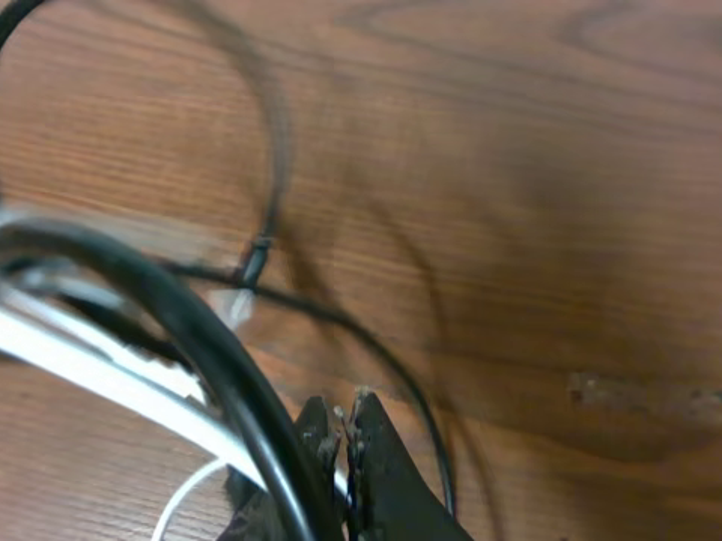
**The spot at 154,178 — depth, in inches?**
10.6 inches

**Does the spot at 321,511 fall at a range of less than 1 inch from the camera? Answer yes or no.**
no

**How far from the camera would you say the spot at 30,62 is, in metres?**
0.293 metres

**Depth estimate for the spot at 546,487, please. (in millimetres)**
224 millimetres

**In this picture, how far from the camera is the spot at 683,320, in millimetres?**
251 millimetres

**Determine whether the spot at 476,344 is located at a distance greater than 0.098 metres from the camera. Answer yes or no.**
yes

